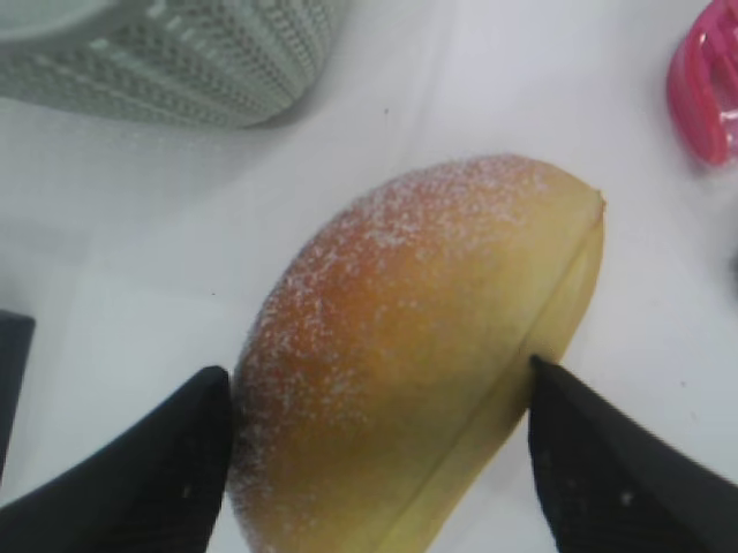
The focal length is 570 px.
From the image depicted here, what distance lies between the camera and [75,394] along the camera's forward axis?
186 mm

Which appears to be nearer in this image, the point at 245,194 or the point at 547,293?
the point at 547,293

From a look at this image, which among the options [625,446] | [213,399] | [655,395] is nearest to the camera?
[625,446]

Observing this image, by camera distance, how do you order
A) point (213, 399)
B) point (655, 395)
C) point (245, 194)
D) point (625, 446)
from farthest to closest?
point (245, 194) > point (655, 395) > point (213, 399) > point (625, 446)

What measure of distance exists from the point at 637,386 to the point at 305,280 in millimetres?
95

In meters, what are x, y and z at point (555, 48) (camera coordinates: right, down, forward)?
(0.052, -0.059, 0.161)

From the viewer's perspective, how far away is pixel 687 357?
0.148m

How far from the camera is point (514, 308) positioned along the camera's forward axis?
0.358 feet

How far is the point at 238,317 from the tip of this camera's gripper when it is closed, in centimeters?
7.1

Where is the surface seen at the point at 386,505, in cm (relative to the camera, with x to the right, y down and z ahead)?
(0.3, 4.6, 10.6)

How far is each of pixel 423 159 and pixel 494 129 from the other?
2.2cm

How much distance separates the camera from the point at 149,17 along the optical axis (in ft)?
0.335

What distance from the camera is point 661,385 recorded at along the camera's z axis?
14.9 cm

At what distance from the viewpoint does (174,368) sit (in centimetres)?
17.9

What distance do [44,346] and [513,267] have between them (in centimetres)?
16.0

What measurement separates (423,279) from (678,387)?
8.6 cm

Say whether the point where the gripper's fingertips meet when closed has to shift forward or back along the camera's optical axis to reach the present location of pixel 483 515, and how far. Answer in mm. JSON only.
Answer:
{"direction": "forward", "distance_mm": 36}

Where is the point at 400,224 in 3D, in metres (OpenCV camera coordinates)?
(0.006, -0.007, 0.113)

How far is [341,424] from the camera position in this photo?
10.4 cm

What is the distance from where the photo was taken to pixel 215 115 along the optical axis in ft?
0.501

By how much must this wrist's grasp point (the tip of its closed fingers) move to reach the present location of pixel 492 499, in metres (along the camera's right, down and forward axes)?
(0.031, 0.034, 0.035)

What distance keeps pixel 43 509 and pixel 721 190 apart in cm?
16.1

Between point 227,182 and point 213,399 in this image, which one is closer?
point 213,399

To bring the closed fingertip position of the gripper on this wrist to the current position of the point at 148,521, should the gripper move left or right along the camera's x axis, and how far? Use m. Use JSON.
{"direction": "left", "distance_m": 0.033}

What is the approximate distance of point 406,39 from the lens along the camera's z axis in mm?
170

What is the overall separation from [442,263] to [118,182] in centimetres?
12.8
